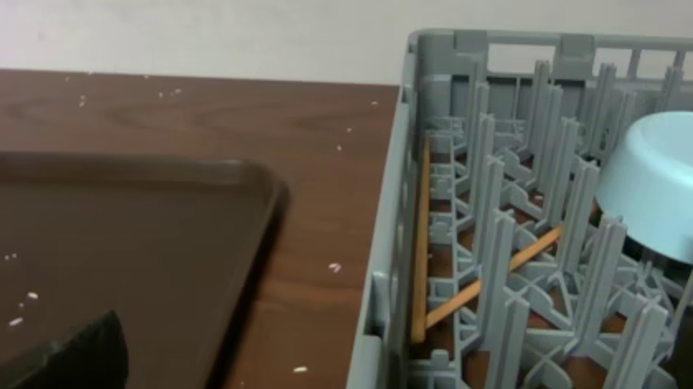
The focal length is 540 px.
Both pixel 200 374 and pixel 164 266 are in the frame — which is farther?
pixel 164 266

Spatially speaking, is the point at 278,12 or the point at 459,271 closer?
the point at 459,271

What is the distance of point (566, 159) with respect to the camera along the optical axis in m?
0.342

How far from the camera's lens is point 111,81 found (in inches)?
25.27

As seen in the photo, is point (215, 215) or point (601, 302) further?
point (215, 215)

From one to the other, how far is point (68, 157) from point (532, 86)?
410 mm

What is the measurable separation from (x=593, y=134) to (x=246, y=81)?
1.274 ft

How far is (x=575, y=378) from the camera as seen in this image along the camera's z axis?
0.271 m

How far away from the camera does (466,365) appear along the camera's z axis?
0.917 feet

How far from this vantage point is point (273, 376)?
297 mm

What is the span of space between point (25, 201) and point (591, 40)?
48.1 cm

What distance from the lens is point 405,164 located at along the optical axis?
29.5 cm

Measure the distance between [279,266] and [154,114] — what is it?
28.2cm

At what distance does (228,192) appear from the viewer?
1.439 feet

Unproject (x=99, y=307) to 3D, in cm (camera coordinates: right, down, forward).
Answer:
(-14.6, 6.7, 34.2)

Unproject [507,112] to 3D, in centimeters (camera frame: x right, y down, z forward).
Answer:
(15.3, -7.8, 49.2)

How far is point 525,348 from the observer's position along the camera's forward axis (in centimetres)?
27.2
